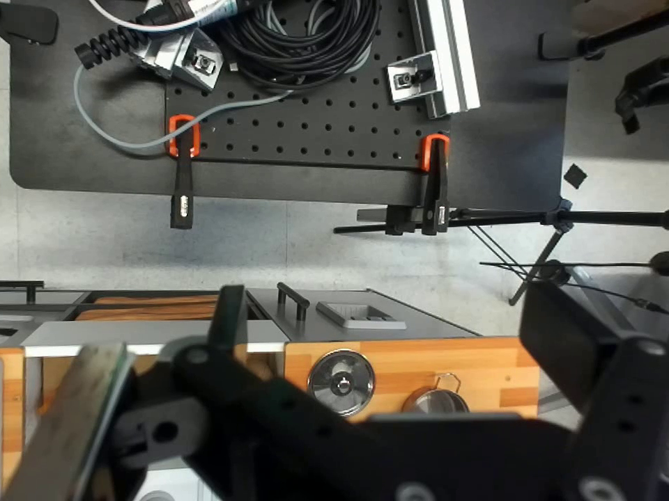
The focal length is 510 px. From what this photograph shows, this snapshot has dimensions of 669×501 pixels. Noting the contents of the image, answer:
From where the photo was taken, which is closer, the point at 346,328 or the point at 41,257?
the point at 346,328

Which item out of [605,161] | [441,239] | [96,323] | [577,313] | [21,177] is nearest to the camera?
[577,313]

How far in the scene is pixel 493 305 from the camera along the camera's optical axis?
134.0 cm

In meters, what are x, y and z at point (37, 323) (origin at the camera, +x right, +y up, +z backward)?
(-0.424, -0.104, -0.705)

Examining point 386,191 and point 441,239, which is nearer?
point 386,191

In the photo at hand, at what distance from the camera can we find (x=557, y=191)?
0.607 metres

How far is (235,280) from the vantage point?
45.42 inches

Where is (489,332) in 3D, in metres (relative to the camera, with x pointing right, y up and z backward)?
(0.395, -0.210, -1.336)

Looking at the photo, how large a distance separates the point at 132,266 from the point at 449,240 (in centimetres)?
75.9

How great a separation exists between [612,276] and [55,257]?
1429 millimetres

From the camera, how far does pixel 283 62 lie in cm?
47.5

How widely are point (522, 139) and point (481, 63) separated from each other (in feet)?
0.314

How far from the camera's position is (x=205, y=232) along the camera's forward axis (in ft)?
3.705

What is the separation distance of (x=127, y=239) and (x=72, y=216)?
12.0cm

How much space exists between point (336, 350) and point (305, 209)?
1.862ft

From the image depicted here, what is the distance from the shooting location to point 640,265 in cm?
148.4

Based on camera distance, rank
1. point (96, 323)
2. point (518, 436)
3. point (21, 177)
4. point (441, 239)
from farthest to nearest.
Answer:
point (441, 239)
point (96, 323)
point (21, 177)
point (518, 436)

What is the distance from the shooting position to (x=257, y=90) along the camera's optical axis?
0.495 m

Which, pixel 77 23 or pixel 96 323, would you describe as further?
pixel 96 323

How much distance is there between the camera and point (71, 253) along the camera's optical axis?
1.050 meters

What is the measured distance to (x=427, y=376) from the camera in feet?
2.350

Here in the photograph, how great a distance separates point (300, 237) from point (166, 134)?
0.738m

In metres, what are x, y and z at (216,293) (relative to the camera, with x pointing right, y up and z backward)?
(-0.259, -0.096, -1.106)
